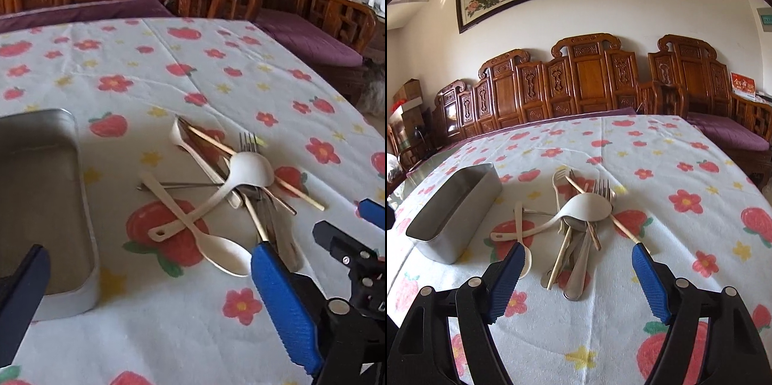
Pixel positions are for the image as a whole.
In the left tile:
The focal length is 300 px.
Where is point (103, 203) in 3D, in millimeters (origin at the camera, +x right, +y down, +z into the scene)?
(-89, 12, 293)

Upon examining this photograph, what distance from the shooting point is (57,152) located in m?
0.321

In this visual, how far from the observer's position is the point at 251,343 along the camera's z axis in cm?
22.8

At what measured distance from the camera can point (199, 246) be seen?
10.87 inches

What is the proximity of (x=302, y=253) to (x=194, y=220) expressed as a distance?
0.119m

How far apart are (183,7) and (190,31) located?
0.477m

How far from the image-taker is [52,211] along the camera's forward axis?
10.78 inches

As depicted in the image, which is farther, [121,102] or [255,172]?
[121,102]

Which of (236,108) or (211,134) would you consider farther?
(236,108)

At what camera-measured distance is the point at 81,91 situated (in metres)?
0.411

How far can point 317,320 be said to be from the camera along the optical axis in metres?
0.076

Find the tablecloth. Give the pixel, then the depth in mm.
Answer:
[162, 328], 225 mm

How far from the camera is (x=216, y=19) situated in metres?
0.725

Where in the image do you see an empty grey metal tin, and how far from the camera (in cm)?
[21, 206], 26.8 cm

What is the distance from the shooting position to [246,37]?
2.186ft

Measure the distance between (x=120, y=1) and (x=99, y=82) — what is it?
0.923 metres

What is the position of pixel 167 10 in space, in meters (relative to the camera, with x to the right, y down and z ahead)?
(-0.079, -0.714, 1.021)

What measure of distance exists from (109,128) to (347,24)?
4.552 ft

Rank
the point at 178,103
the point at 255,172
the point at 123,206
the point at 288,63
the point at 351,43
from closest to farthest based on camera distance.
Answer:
the point at 123,206, the point at 255,172, the point at 178,103, the point at 288,63, the point at 351,43
